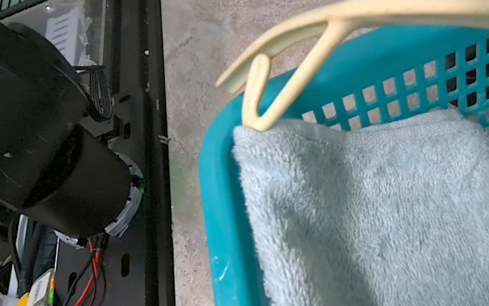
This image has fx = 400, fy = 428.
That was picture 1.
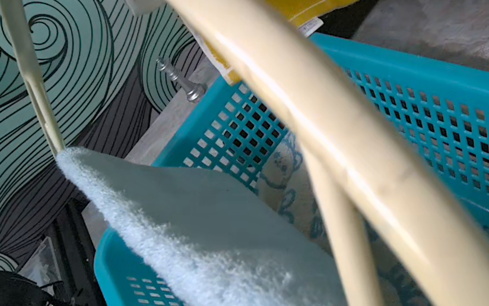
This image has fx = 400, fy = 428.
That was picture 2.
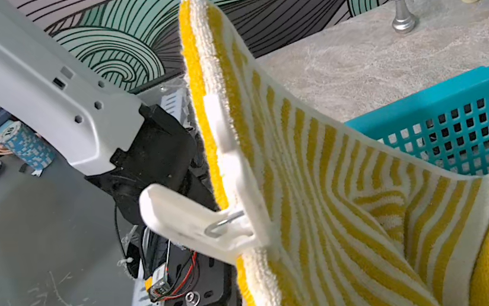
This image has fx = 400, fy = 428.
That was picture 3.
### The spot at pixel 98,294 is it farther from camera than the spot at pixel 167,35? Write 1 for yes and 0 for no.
0

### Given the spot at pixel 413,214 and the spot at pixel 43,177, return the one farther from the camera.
The spot at pixel 43,177.

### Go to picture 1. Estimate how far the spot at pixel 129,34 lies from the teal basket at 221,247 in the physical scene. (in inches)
12.6 inches.

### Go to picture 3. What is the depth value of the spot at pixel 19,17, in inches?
12.8 inches.

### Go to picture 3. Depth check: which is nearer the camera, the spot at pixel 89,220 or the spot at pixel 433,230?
The spot at pixel 433,230.

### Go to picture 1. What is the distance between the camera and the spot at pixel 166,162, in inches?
13.4 inches.

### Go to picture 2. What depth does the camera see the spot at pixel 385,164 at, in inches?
1.9 inches.

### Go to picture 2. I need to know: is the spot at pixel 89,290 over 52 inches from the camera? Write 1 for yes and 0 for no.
0

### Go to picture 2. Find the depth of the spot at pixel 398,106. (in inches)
11.2 inches.

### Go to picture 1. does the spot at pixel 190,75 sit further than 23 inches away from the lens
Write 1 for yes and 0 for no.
0

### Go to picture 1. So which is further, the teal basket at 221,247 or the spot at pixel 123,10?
The spot at pixel 123,10.

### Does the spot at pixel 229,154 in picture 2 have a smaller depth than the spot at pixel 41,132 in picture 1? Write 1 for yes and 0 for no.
0

